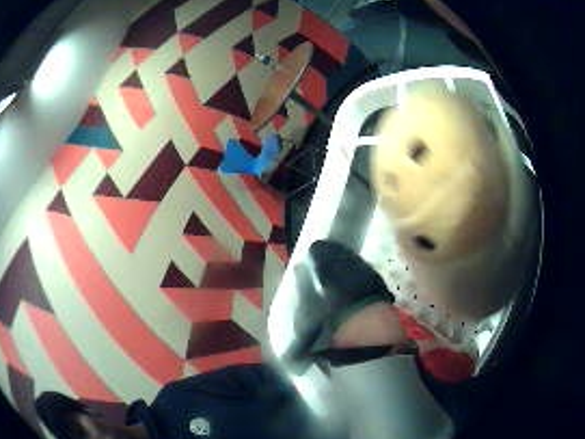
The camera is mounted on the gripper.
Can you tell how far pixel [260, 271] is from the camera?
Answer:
150 centimeters
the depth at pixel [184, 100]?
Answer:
141 centimeters
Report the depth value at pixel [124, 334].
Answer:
49 centimeters
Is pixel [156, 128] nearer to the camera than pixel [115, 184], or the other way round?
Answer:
pixel [115, 184]
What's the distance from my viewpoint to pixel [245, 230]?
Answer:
166 centimeters
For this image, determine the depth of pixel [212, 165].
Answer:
174 centimeters
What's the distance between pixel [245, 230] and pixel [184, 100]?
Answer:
170 centimeters
